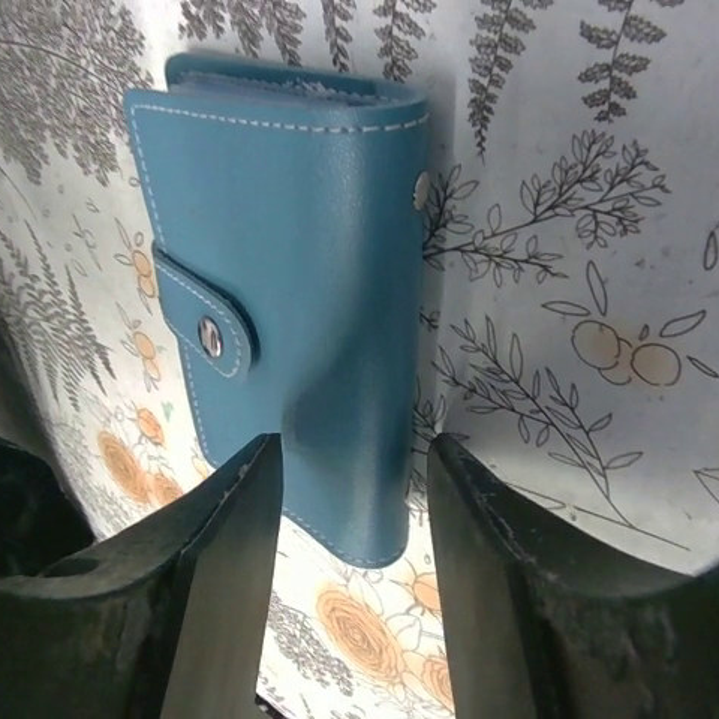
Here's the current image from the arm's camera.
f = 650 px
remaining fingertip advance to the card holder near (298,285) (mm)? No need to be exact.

13 mm along the approach axis.

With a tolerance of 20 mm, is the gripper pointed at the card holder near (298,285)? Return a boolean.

false

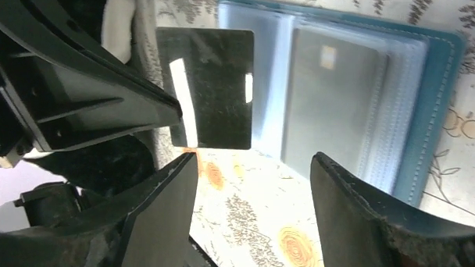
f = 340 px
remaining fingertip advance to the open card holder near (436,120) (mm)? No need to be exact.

9 mm along the approach axis.

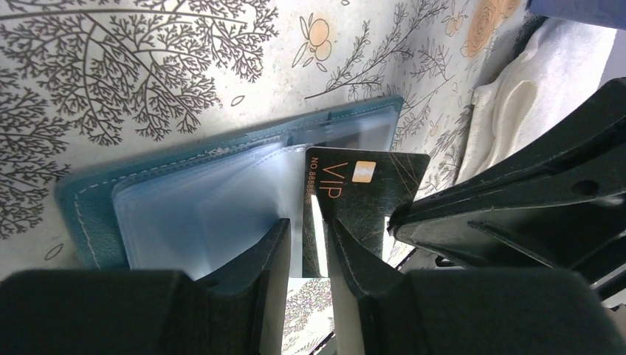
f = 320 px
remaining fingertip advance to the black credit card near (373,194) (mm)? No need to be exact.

8 mm along the approach axis.

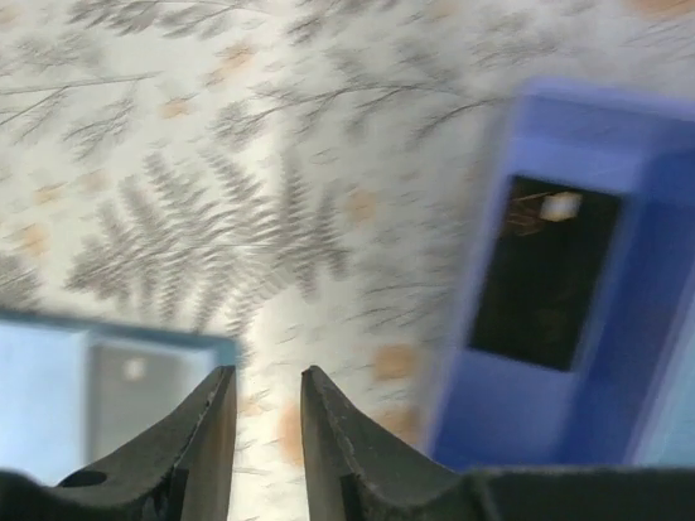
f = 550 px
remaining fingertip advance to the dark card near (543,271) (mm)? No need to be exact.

94 mm along the approach axis.

